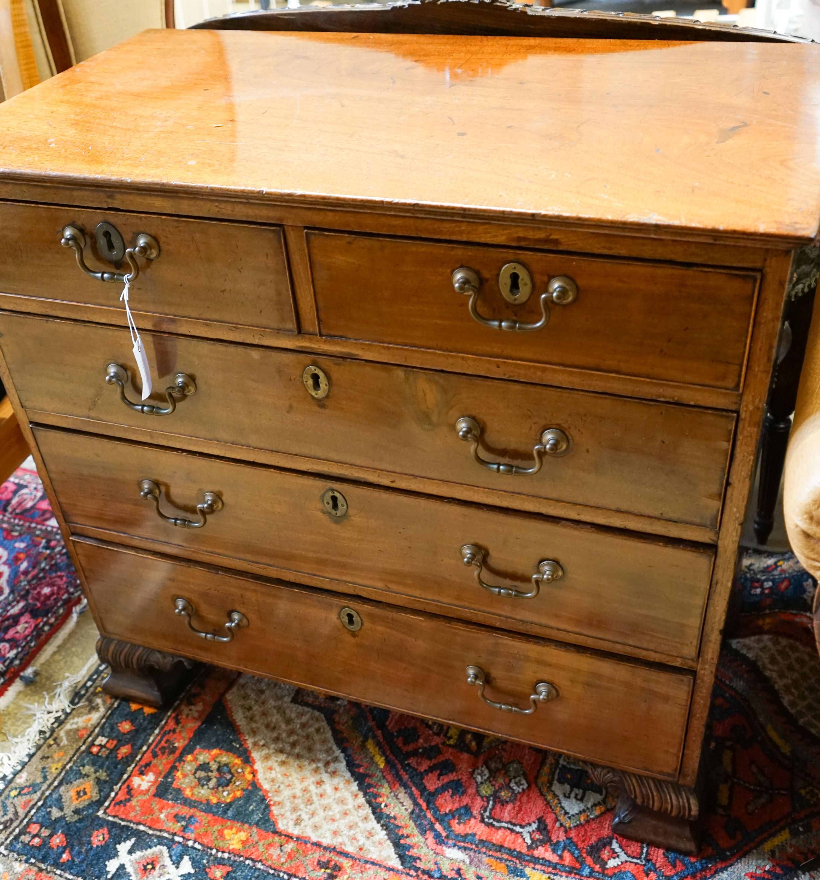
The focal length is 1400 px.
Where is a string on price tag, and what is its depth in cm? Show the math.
Pixel: (137, 344)
Endpoints: (126, 275), (149, 395)
Size in the image = √((149 − 126)² + (395 − 275)²) = 122 px
Physical size ≈ 13.5 cm
Depth = focal length × physical size ÷ size in the image = 1400 × 13.5 ÷ 122 = 154.9 cm
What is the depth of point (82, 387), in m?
1.632
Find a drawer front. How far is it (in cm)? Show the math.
Pixel: (391, 419)
Endpoints: (5, 355), (723, 472)
Size in the image = √((723 − 5)² + (472 − 355)²) = 727 px
Physical size ≈ 78.0 cm
Depth = focal length × physical size ÷ size in the image = 1400 × 78.0 ÷ 727 = 150.2 cm
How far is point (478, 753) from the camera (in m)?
1.864
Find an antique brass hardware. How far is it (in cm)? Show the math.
Pixel: (551, 294)
Endpoints: (456, 291), (572, 301)
Size in the image = √((572 − 456)² + (301 − 291)²) = 116 px
Physical size ≈ 11.4 cm
Depth = focal length × physical size ÷ size in the image = 1400 × 11.4 ÷ 116 = 137.6 cm
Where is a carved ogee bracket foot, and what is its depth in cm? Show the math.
Pixel: (653, 810)
Endpoints: (585, 766), (699, 839)
Size in the image = √((699 − 585)² + (839 − 766)²) = 135 px
Physical size ≈ 16.6 cm
Depth = focal length × physical size ÷ size in the image = 1400 × 16.6 ÷ 135 = 172.1 cm
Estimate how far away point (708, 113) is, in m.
1.470
